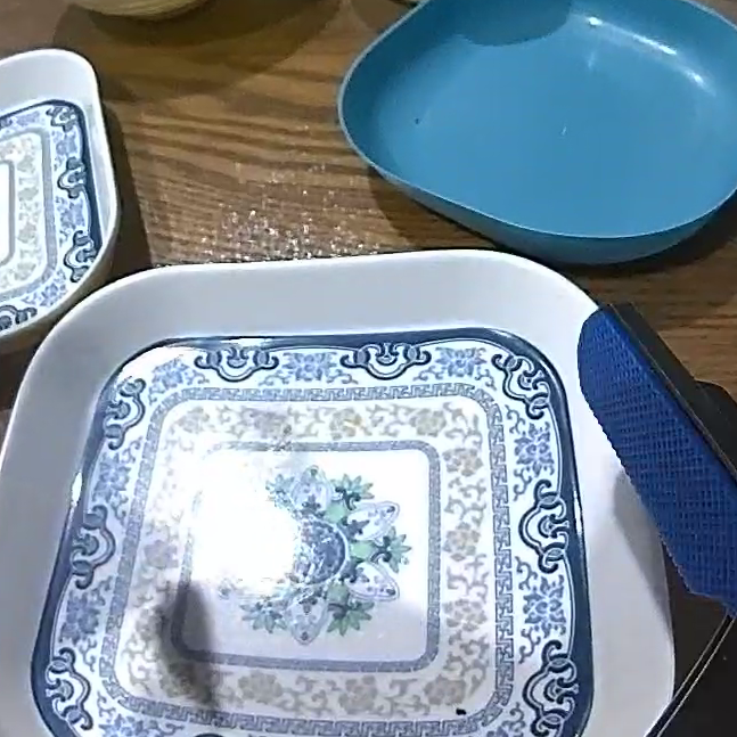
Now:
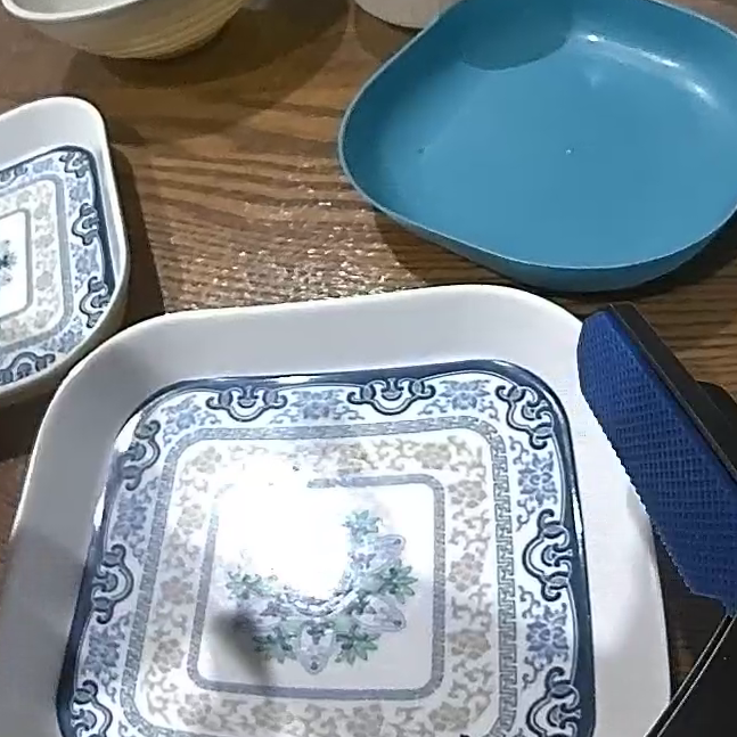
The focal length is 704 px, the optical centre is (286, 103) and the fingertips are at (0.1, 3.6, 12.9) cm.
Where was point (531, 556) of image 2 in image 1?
[528, 527]
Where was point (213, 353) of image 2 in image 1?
[202, 311]
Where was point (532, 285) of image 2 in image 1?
[530, 254]
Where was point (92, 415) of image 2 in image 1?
[75, 372]
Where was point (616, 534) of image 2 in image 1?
[615, 512]
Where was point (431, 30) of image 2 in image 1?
[429, 3]
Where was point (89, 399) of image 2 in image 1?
[72, 356]
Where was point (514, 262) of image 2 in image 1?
[513, 228]
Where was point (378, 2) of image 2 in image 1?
out of view
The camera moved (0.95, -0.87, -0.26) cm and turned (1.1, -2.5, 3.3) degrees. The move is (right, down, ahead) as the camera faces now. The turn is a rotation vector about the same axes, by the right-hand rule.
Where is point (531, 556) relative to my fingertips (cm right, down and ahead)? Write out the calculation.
Match in image 1: (528, 527)
Lens distortion: significant, but it mostly cancels in the depth
Corrected for the turn = (528, 527) rotated by (-1.1, 2.5, -3.3) degrees = (591, 537)
Disparity in x = 591 - 531 = 60 px
Pixels from centre = 591 - 286 = 305 px
Depth = (focal length · move right - pixels from centre · move ahead) / disparity = (704 · 0.95 - 305 · (-0.26)) / 60 = (668.8 - (-79.3)) / 60 = 748.1 / 60 = 12.5 cm
Right of the camera ≈ 5.4 cm
Down from the camera ≈ 10.0 cm
From the fingertips = (right, down, depth) - fingertips = (5.4, 10.0, 12.5) - (0.1, 3.6, 12.9) = (5.3, 6.4, -0.4) cm
Between the fingers? no
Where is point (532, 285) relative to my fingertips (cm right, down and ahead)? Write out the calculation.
Match in image 1: (530, 254)
Lens distortion: significant, but it mostly cancels in the depth
Corrected for the turn = (530, 254) rotated by (-1.1, 2.5, -3.3) degrees = (575, 255)
Disparity in x = 575 - 532 = 43 px
Pixels from centre = 575 - 286 = 289 px
Depth = (focal length · move right - pixels from centre · move ahead) / disparity = (704 · 0.95 - 289 · (-0.26)) / 43 = (668.8 - (-75.14)) / 43 = 743.94 / 43 = 17.3 cm
Right of the camera ≈ 6.5 cm
Down from the camera ≈ 4.8 cm
From the fingertips = (right, down, depth) - fingertips = (6.5, 4.8, 17.3) - (0.1, 3.6, 12.9) = (6.4, 1.2, 4.4) cm
Between the fingers? no
